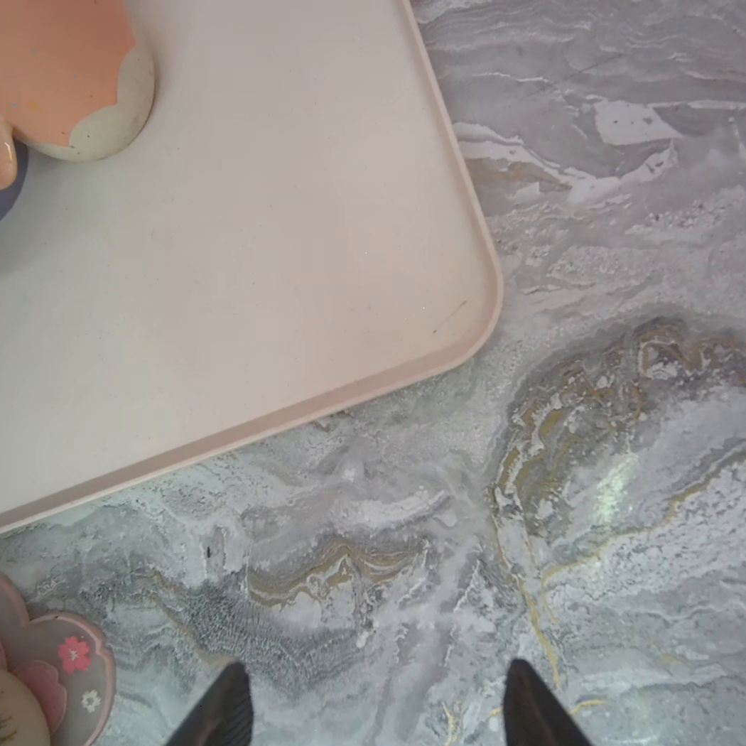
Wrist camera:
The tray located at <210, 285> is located 21 centimetres from the end effector's fingertips.
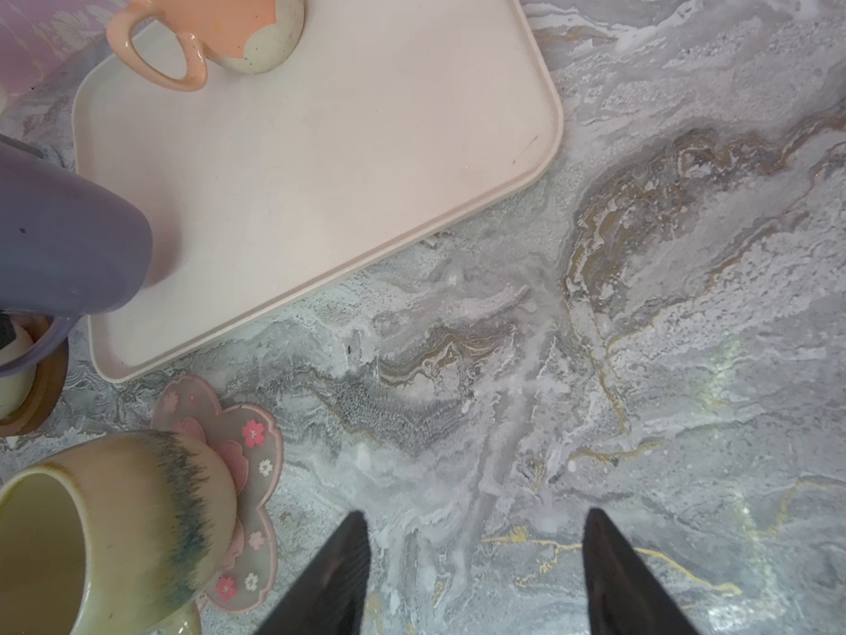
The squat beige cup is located 19 centimetres from the end effector's fingertips.
